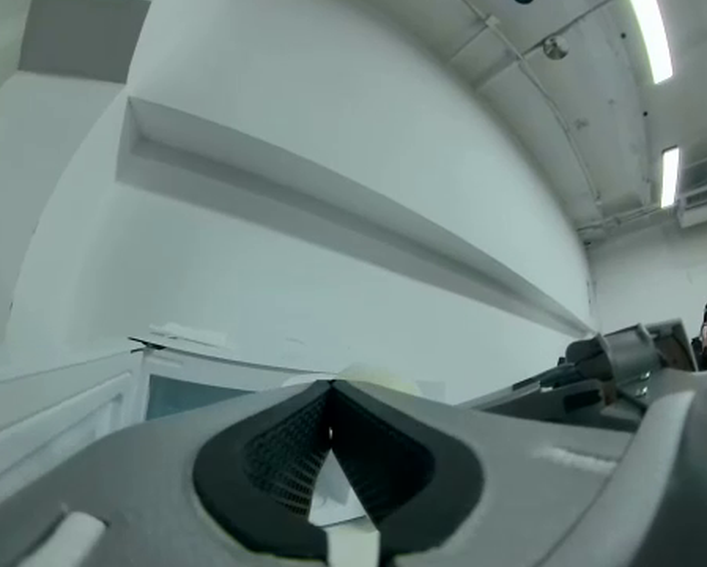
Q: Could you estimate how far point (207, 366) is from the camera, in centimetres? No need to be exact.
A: 23 cm
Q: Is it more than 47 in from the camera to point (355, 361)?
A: no
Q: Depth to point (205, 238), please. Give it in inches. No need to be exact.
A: 21 in
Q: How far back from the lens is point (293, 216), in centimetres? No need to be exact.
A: 69 cm
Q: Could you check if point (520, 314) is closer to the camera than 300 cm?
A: yes
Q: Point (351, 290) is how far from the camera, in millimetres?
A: 762 mm
